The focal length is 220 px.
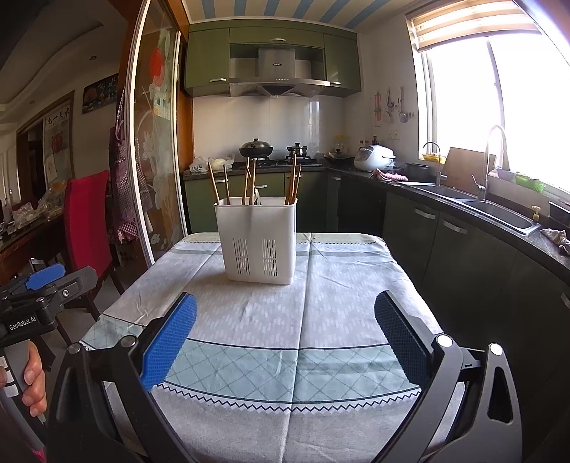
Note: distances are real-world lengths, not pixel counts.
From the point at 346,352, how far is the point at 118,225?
1454mm

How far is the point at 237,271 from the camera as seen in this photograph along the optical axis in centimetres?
42.1

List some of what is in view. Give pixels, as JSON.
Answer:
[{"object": "sink", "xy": [499, 210]}]

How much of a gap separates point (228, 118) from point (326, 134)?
1121 millimetres

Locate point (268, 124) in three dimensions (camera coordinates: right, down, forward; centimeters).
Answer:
(-15.9, -119.6, 216.6)

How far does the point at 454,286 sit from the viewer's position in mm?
675

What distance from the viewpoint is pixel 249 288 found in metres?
0.408

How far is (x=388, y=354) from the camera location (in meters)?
0.244

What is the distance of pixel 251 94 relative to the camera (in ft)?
6.498

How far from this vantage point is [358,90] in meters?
1.822

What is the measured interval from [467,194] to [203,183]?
1938 millimetres

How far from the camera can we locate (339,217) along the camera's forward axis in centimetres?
177.2

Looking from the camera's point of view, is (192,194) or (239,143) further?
(239,143)

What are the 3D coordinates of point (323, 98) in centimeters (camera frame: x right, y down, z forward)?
(46.5, -158.5, 215.4)

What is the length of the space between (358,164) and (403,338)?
173.4 cm

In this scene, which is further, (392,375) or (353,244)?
(353,244)

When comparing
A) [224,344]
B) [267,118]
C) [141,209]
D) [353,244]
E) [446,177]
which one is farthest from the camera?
[267,118]

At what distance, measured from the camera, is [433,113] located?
1.235 metres
